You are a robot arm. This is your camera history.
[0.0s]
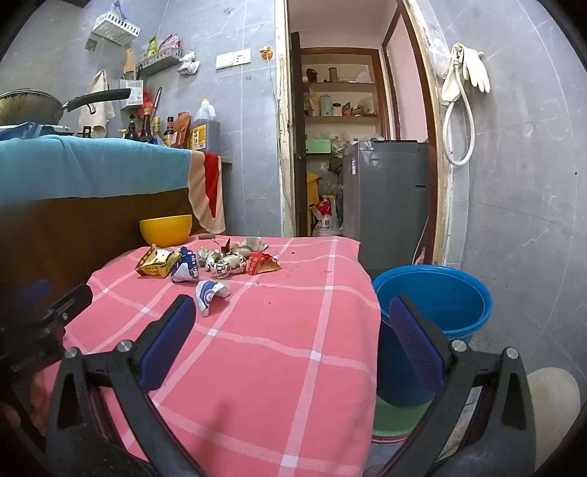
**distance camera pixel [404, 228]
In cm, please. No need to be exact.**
~121 cm

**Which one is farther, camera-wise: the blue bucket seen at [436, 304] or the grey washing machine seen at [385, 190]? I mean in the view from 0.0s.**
the grey washing machine

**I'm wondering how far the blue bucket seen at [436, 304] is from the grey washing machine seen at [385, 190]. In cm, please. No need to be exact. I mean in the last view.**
~85 cm

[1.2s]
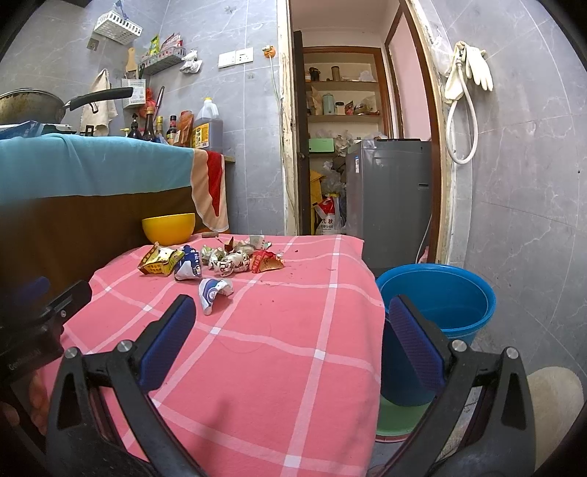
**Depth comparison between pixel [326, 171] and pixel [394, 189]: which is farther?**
pixel [326, 171]

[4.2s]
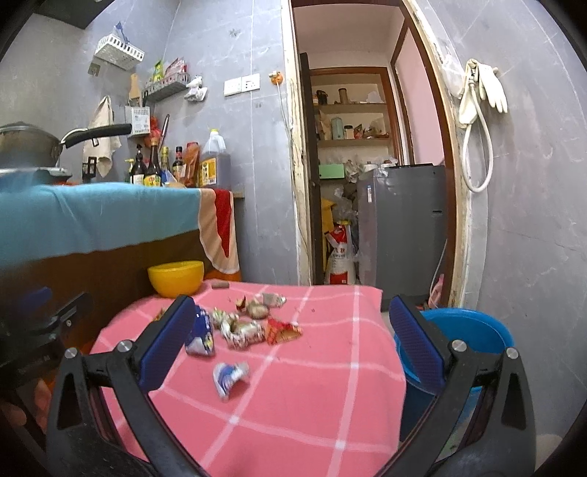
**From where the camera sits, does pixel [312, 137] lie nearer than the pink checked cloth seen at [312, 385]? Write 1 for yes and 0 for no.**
0

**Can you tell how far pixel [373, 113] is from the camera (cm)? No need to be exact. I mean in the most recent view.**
~193 cm

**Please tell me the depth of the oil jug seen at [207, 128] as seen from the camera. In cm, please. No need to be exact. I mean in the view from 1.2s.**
~71 cm

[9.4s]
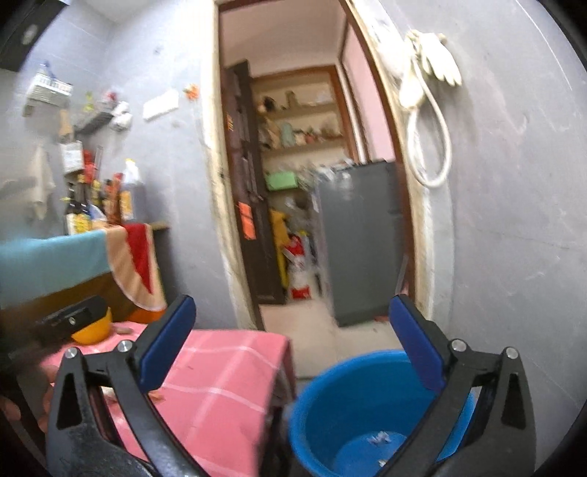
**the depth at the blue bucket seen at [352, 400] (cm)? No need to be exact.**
~33 cm

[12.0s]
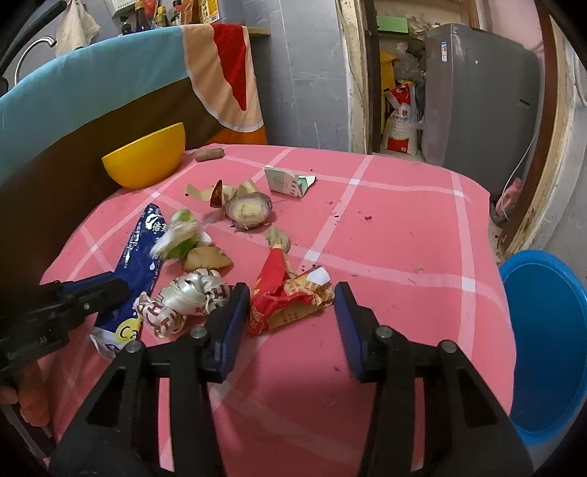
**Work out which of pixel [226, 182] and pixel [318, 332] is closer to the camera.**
pixel [318, 332]

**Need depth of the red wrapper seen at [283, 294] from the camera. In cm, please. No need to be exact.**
~11 cm

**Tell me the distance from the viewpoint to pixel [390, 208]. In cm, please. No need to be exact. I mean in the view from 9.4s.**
~107 cm

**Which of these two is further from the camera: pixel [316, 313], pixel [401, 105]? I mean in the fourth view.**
pixel [316, 313]

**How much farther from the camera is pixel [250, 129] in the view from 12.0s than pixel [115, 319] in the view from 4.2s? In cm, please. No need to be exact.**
19 cm

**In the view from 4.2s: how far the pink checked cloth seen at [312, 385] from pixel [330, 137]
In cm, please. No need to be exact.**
~212 cm

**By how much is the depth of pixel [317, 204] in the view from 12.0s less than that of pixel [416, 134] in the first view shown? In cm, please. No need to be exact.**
115 cm

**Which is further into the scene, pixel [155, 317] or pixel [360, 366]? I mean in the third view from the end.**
pixel [155, 317]

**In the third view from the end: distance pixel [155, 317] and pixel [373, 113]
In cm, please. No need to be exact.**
~237 cm

